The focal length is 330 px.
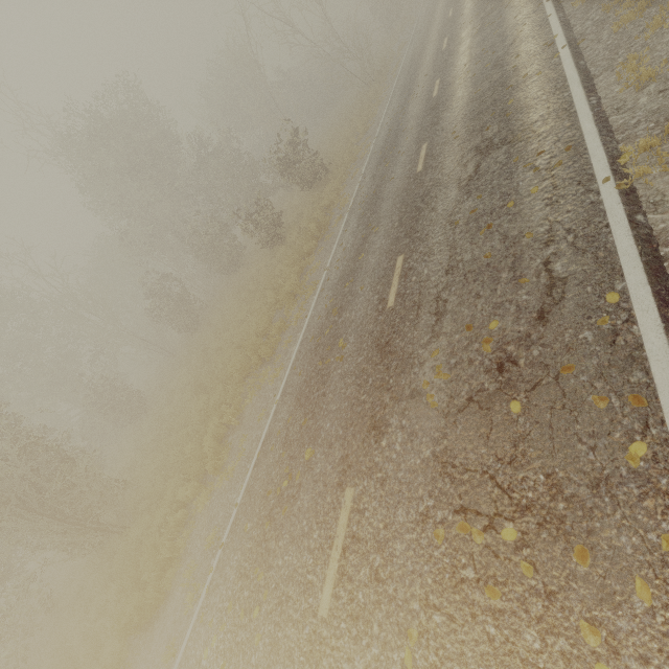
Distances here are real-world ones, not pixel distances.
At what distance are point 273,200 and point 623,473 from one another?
3392 centimetres

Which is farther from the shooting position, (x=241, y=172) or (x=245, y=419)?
(x=241, y=172)

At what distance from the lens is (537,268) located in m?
4.62

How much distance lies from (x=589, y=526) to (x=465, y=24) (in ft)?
62.6

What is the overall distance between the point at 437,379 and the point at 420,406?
17.6 inches

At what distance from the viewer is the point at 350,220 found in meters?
11.9

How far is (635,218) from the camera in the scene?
13.3 ft

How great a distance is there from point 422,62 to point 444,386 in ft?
61.5

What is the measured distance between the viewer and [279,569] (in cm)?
513

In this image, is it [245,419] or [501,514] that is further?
[245,419]

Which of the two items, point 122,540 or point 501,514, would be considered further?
point 122,540

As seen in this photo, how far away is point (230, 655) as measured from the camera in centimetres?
495

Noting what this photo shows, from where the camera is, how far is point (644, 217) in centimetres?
403

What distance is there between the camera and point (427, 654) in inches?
123

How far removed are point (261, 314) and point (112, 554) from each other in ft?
32.7

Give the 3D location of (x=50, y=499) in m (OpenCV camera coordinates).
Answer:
(-9.82, 5.70, 11.58)

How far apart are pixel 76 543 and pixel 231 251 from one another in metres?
17.8

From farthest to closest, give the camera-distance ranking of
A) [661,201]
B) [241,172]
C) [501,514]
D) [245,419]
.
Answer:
[241,172] > [245,419] > [661,201] > [501,514]

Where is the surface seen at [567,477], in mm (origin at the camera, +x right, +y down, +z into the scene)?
(2151, 1320, 3094)

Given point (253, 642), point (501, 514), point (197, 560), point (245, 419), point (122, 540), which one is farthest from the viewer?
point (122, 540)

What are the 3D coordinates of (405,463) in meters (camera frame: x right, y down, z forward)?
(0.94, 1.71, 4.44)

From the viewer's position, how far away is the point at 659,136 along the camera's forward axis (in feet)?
14.9

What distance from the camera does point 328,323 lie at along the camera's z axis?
8594 millimetres
